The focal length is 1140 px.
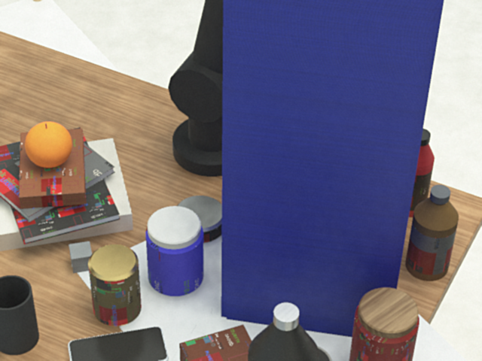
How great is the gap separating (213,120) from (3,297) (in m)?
0.458

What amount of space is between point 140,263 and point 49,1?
1.099m

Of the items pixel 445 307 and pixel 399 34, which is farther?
pixel 445 307

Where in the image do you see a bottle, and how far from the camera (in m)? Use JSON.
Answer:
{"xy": [432, 236], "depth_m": 1.742}

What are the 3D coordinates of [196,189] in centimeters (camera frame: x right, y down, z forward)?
(-7.5, 1.6, 195.6)

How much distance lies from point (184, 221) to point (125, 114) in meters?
0.435

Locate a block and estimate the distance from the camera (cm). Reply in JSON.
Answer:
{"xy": [80, 256], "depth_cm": 179.1}

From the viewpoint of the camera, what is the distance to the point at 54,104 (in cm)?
211.8

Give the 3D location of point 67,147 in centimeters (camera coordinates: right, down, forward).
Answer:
(-27.8, -5.2, 182.8)

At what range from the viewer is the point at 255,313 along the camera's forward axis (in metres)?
1.724

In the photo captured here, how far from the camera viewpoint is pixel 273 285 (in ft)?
5.495

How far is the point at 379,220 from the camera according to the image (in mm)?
1550

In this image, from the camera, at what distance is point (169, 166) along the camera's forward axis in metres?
1.999

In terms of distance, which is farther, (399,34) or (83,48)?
(83,48)

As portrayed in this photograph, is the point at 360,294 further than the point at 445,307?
No

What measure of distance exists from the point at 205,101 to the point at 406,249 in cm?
40.8

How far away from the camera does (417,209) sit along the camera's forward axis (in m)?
1.755

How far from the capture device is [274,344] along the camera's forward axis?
1.363 meters

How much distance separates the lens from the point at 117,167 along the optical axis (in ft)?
6.358
